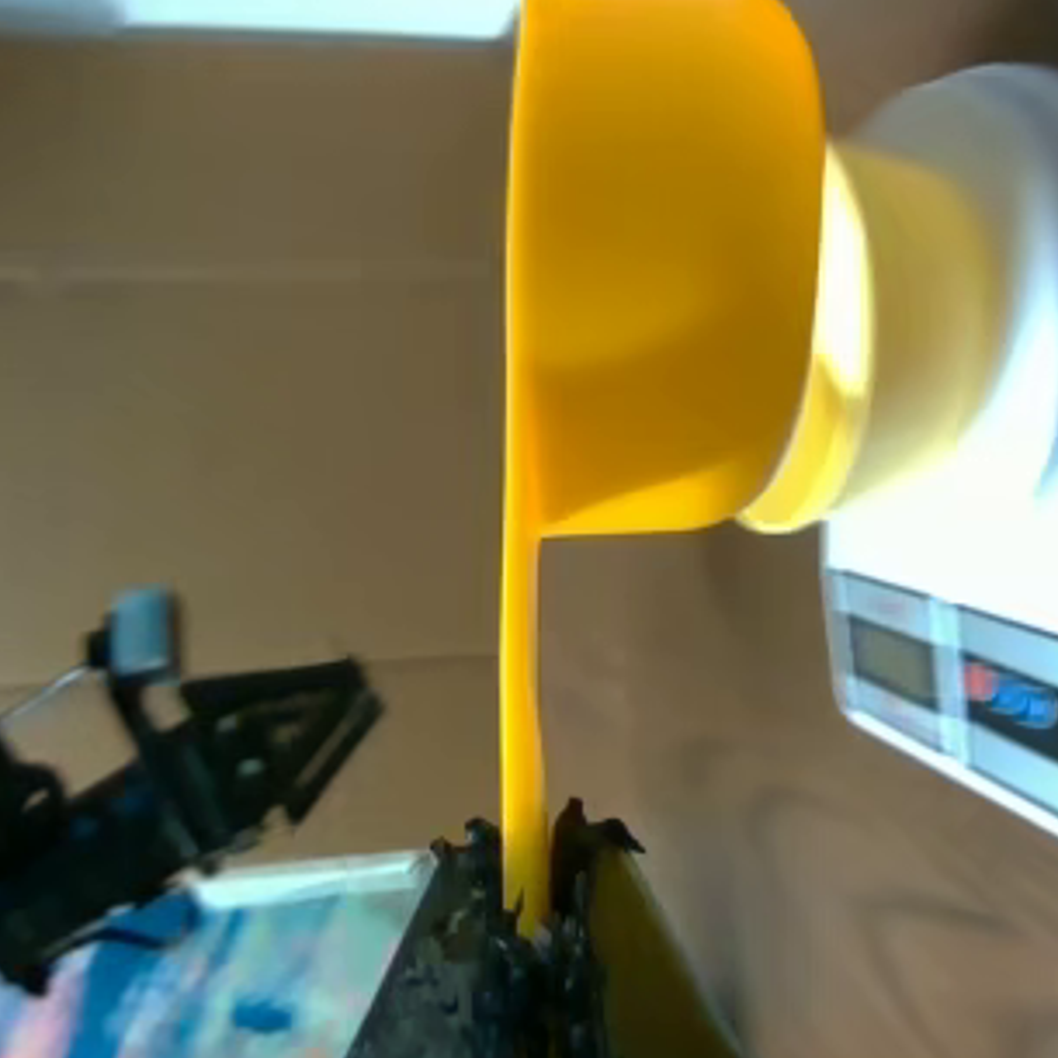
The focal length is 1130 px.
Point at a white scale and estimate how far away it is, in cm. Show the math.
Pixel: (993, 563)
Endpoints: (992, 799), (1012, 67)
Apparent size = sqrt((1012 - 992)^2 + (799 - 67)^2) = 732 px
True size ≈ 21.5 cm
Distance = focal length * true size / apparent size = 1130 * 21.5 / 732 = 33.2 cm
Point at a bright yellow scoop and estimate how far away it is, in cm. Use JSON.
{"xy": [664, 199], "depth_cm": 10.8}
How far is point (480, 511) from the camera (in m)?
1.14
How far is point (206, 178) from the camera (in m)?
1.04
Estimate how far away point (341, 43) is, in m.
1.06
